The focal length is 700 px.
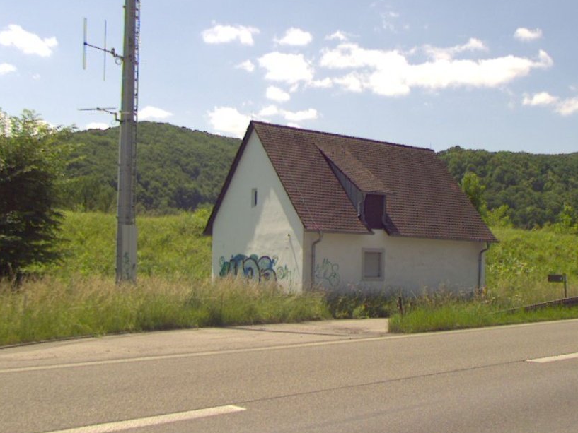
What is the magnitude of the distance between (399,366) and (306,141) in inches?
745

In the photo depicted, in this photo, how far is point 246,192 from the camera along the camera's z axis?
28.4 meters

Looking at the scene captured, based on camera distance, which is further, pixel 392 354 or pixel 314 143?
pixel 314 143

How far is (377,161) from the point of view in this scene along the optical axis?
30323 millimetres

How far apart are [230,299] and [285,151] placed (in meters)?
8.22

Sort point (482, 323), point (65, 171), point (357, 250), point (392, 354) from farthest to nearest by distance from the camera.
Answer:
1. point (357, 250)
2. point (65, 171)
3. point (482, 323)
4. point (392, 354)

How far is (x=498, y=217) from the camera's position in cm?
5599

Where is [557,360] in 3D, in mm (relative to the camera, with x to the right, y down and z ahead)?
(4257, 2206, 11094)

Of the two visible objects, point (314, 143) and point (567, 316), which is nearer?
point (567, 316)

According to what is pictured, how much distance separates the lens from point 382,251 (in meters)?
27.3

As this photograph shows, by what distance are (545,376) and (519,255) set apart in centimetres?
3325

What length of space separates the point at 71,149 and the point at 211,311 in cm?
772

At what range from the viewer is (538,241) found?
43.1 metres

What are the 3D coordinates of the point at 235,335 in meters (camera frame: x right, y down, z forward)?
(-1.24, 2.66, 16.07)

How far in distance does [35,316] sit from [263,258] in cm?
1248

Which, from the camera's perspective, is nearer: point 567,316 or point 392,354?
point 392,354

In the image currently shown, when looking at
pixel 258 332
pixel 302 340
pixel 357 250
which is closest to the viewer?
pixel 302 340

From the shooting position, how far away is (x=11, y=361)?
11353 millimetres

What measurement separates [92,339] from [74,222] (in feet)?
62.5

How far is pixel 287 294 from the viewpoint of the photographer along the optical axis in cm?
2357

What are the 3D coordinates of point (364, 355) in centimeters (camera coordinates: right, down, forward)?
(128, 228, 1184)

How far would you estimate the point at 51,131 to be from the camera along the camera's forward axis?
2297 cm

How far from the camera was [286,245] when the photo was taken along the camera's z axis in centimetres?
2593
